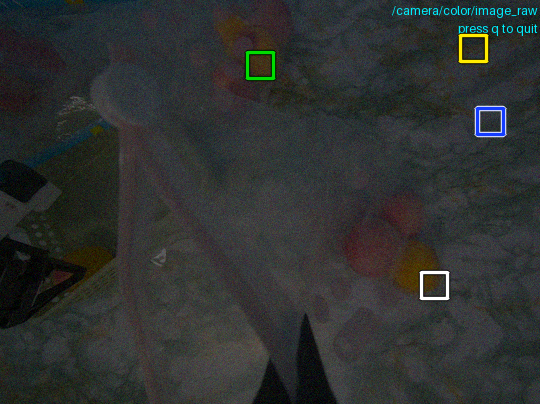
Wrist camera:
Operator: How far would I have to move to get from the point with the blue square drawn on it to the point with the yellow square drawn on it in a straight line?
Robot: approximately 0.112 meters
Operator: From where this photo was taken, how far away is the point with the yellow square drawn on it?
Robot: approximately 0.326 meters
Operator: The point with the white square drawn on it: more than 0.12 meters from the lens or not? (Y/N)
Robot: Y
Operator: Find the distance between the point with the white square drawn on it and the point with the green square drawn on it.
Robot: approximately 0.337 meters
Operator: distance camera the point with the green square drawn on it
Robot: approximately 0.302 meters
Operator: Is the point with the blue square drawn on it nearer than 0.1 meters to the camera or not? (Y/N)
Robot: N
